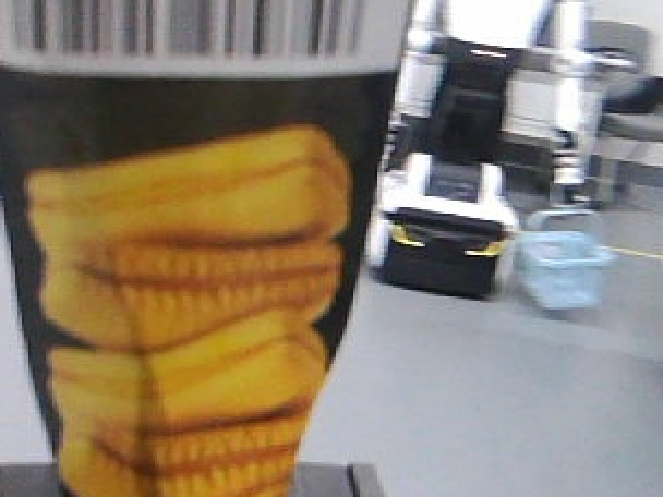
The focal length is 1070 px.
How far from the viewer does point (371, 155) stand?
82mm

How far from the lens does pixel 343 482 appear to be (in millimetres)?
109

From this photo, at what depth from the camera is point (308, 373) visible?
3.33 inches

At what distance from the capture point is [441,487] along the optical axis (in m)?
2.30

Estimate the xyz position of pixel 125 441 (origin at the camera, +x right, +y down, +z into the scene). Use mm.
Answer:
(-15, 15, 80)

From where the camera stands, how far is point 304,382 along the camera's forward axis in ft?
0.28

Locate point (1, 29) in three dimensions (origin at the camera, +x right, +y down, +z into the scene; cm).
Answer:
(-2.2, -1.5, 7.0)

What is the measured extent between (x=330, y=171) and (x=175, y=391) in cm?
2.0

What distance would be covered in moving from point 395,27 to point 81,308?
30 millimetres

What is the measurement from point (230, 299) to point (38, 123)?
19 mm

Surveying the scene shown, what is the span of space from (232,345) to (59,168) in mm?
18

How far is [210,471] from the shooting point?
8.3 cm

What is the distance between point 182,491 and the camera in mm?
82

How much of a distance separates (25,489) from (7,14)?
51 millimetres

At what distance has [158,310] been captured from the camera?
76mm

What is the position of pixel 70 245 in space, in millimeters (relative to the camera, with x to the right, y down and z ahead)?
(-19, 0, 75)

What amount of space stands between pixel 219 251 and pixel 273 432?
17mm

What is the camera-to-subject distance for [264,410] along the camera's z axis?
0.270ft
